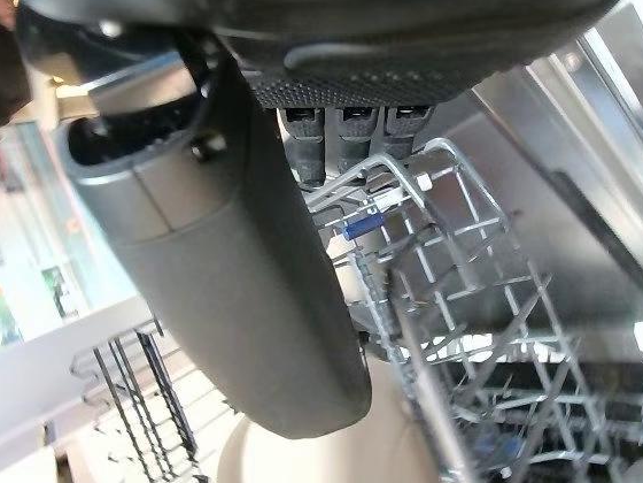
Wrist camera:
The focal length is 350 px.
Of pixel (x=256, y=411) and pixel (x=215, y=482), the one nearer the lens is pixel (x=256, y=411).
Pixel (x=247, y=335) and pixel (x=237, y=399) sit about 3 centimeters from each other.
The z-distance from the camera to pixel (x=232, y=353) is 7 centimeters.
